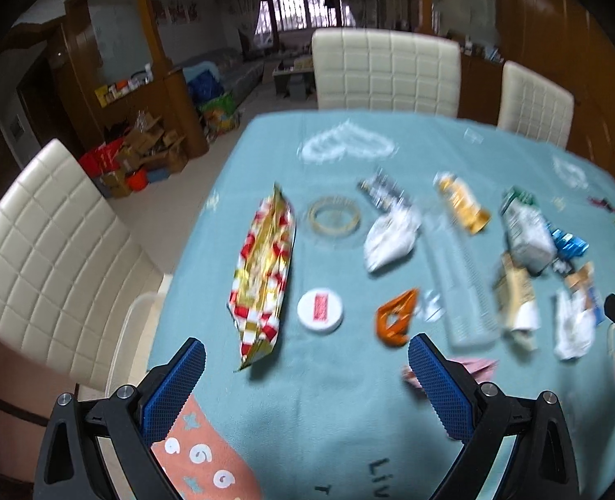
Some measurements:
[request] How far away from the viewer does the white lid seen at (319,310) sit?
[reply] ~20.8 cm
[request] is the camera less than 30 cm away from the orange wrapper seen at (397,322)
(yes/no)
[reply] yes
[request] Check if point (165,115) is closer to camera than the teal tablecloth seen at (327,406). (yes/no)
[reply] no
